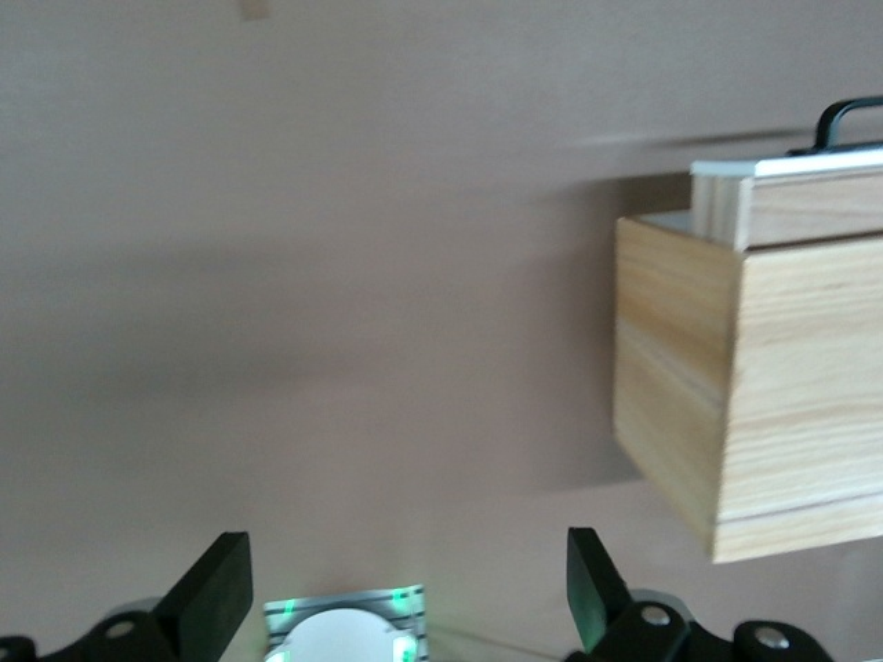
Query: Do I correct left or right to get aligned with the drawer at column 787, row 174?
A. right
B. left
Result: A.
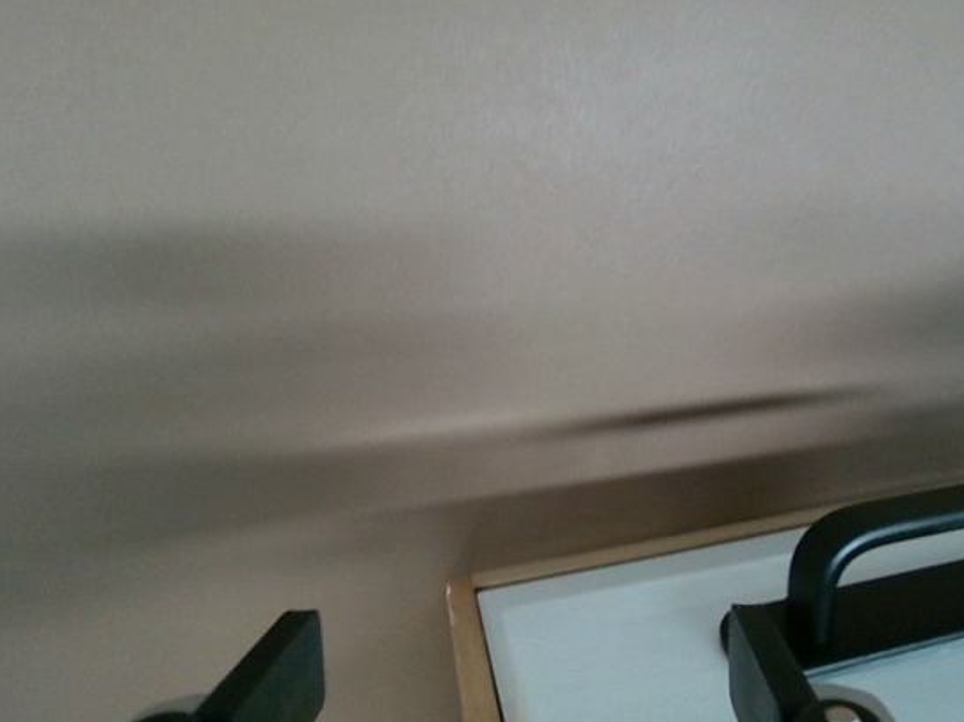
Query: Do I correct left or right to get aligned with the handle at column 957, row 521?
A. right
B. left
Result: A.
